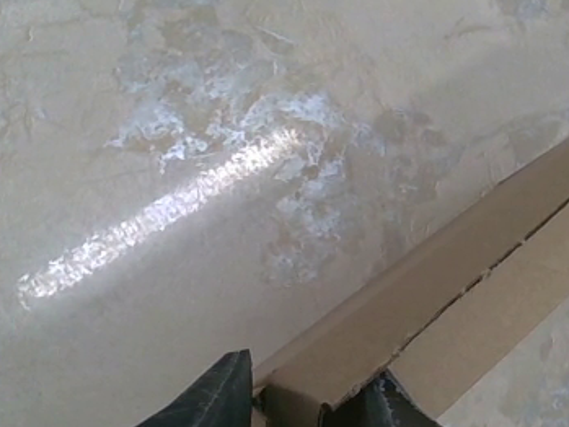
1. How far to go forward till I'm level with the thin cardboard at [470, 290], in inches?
0.7
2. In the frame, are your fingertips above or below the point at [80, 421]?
above
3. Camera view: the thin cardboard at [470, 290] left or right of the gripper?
right
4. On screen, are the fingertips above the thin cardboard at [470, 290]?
no
